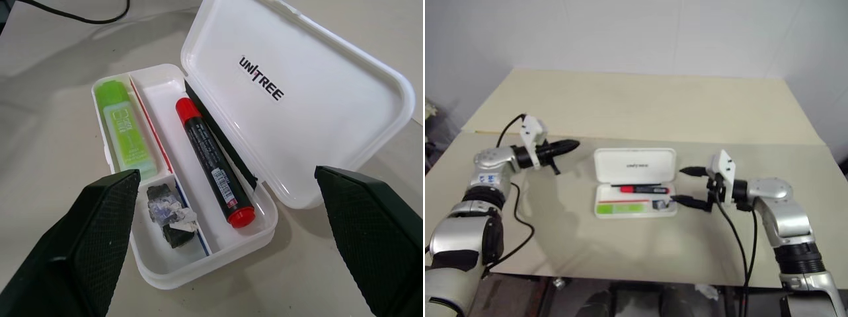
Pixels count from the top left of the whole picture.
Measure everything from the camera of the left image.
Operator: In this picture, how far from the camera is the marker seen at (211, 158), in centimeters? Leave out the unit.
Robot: 19.0
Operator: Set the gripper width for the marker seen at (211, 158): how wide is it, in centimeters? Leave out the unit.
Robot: 1.8
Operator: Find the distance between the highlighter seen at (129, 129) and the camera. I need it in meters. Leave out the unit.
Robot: 0.216
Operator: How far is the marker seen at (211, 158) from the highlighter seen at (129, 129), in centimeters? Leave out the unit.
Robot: 7.6
